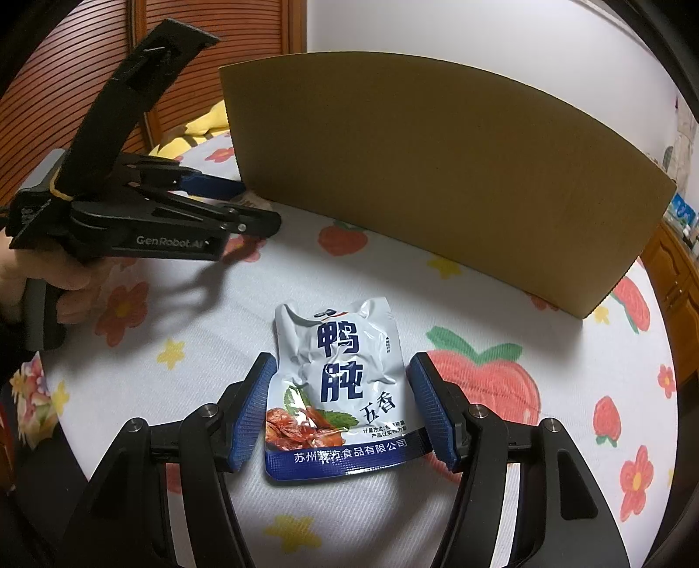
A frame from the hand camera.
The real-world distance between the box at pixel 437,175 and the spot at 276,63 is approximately 11.9 centimetres.
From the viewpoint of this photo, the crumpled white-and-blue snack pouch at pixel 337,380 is 10.3 centimetres away.
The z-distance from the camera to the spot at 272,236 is 18.7 centimetres.
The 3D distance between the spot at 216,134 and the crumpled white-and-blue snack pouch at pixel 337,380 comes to 70.6 centimetres.
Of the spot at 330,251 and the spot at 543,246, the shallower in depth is the spot at 543,246.
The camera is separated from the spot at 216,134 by 55.5 centimetres.
